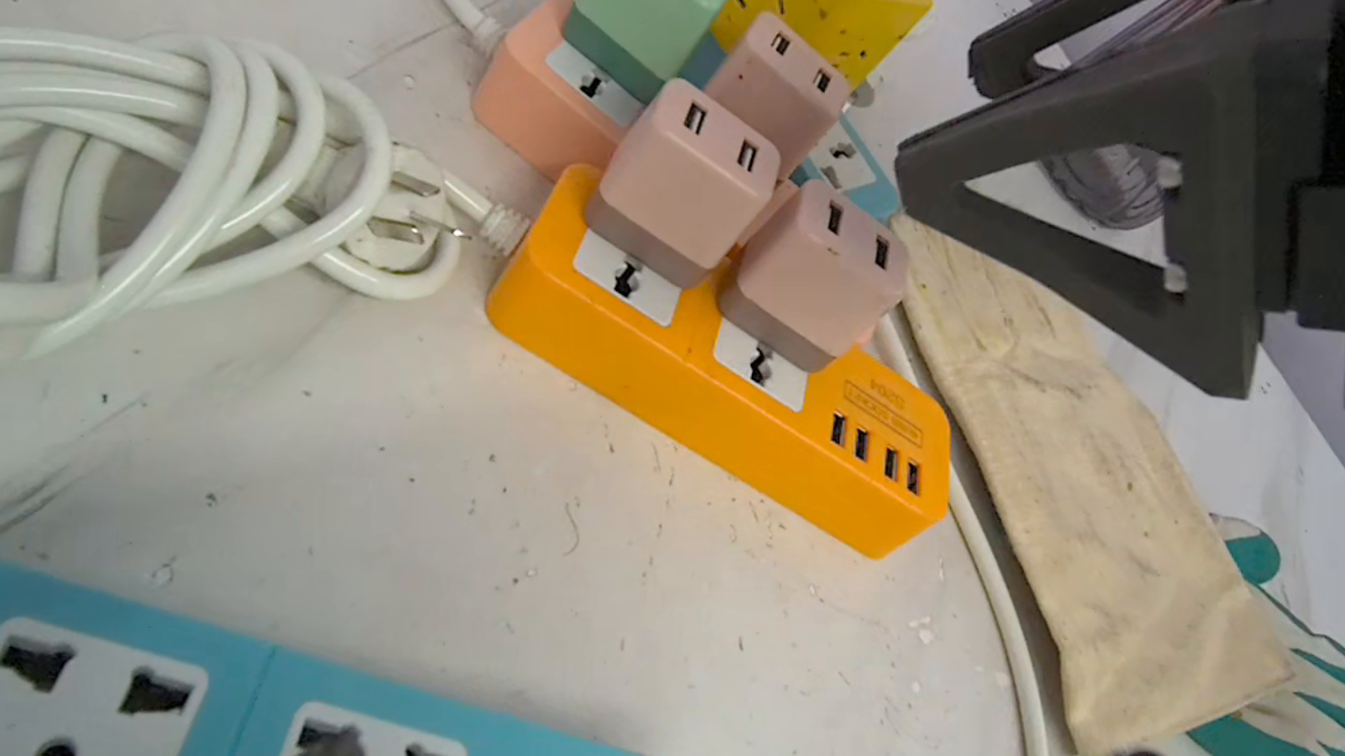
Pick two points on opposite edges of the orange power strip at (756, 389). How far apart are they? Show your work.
Physical span ≈ 15.7 cm
Edge pixels: (528, 237), (944, 514)
Span in pixels = √((944 - 528)² + (514 - 237)²) = 500 px
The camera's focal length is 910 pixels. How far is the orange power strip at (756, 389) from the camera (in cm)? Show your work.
Depth = focal length × physical span / span in pixels = 910 × 15.7 / 500 = 28.6 cm
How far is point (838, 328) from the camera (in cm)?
28.0
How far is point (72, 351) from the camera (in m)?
0.209
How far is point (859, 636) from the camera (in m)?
0.293
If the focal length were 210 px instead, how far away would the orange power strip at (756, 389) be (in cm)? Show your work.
Depth = focal length × physical span / span in pixels = 210 × 15.7 / 500 = 6.6 cm
